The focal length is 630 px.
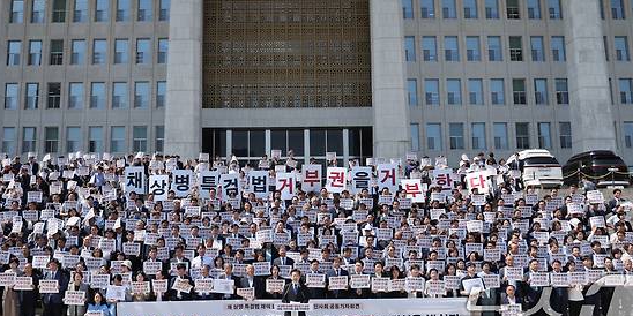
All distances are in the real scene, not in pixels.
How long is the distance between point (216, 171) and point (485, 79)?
2860 cm

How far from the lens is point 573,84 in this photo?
129 feet

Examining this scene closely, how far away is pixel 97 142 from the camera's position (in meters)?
43.0

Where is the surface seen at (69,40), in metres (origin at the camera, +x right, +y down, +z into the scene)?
(-17.39, -8.27, 43.87)

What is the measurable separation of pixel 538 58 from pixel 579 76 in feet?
24.4

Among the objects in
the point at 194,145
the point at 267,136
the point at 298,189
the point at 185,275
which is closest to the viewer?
the point at 185,275

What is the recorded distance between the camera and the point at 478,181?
21.3 meters

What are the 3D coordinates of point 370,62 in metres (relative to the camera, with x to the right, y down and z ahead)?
(3.55, -6.31, 41.96)

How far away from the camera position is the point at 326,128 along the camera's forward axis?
139 feet

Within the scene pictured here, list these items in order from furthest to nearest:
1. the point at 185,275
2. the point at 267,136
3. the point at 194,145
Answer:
the point at 267,136 > the point at 194,145 > the point at 185,275

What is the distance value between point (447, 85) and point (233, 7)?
15801 mm

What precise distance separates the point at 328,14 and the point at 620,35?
2153 cm

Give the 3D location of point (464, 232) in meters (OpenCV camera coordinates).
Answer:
(4.03, 2.03, 17.23)

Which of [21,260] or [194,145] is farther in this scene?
[194,145]

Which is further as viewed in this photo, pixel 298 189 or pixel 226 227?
pixel 298 189

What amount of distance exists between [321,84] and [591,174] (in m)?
19.0

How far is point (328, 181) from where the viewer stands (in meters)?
21.8

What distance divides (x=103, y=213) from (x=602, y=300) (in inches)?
531

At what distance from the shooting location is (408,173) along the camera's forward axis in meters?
23.0

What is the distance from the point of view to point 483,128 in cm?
4475

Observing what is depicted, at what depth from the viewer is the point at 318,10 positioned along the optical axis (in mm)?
42485

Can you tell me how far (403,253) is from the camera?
1566 centimetres

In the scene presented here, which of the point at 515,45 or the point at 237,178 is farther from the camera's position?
the point at 515,45
